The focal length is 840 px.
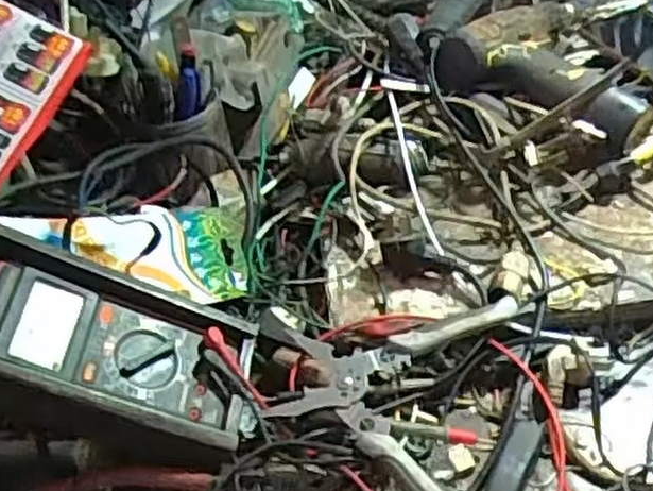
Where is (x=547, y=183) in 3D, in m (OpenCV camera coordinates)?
(0.187, -0.053, 0.706)

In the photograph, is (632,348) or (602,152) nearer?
(632,348)

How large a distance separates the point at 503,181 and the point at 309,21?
1.251ft

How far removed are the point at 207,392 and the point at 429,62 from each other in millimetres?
370

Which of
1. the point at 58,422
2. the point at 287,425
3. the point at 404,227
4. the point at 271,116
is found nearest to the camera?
the point at 58,422

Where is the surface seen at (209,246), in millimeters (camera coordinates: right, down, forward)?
(-92, 1, 664)

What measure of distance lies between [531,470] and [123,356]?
278 millimetres

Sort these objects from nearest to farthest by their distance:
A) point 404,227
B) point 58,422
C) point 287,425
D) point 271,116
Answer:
point 58,422
point 287,425
point 404,227
point 271,116

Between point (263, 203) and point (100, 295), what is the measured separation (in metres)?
0.207

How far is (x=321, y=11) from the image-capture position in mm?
903

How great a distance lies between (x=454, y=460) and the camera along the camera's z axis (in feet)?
1.828

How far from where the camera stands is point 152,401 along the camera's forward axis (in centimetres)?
54.7

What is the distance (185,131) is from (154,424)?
0.974 ft

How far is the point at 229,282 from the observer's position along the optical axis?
2.124ft

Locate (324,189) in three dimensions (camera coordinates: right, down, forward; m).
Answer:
(-0.002, -0.047, 0.715)

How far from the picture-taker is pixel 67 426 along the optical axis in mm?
533

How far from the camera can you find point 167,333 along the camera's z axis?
0.580 metres

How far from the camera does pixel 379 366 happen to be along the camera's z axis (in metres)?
0.584

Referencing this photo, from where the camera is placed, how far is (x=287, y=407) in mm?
570

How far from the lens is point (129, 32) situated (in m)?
0.860

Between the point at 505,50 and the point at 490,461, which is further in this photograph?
the point at 505,50

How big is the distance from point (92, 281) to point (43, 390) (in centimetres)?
9.1
